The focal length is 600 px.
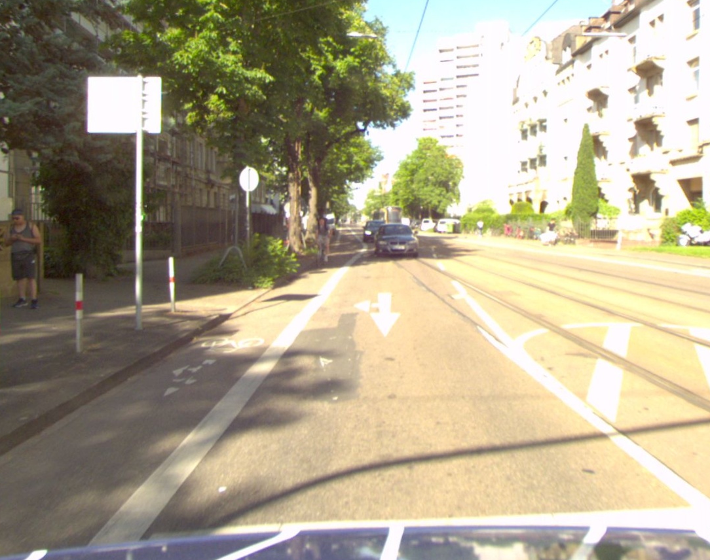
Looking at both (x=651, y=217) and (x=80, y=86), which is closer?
(x=80, y=86)

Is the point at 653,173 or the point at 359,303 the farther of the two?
the point at 653,173

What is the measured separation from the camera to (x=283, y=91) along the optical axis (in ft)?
55.0

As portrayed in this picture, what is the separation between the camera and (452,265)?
2069 centimetres

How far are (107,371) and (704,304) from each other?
1032 centimetres

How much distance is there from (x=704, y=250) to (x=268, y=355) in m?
23.3

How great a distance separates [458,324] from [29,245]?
7.17 m

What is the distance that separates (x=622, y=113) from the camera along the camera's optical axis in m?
41.0

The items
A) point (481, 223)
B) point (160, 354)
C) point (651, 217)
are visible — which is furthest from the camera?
point (481, 223)

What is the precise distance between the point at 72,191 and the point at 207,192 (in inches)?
1549

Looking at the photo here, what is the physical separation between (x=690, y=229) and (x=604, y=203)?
866 cm

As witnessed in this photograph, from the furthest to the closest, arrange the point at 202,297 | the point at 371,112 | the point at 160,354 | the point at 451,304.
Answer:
the point at 371,112, the point at 202,297, the point at 451,304, the point at 160,354

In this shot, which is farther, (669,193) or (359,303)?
(669,193)

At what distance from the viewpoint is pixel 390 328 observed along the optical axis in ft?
31.2

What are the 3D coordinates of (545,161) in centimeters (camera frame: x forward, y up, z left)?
(5694, 1179, -1911)

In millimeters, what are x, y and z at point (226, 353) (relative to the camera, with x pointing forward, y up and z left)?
(8219, -953, 1657)

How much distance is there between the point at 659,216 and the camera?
118 feet

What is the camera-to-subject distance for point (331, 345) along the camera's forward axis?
330 inches

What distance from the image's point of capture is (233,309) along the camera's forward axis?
474 inches

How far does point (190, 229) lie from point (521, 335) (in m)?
18.5

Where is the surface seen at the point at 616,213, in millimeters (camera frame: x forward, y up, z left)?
(36429, 4220, -16746)

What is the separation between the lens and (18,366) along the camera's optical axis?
7094 mm

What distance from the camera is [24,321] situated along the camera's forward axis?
9837 millimetres
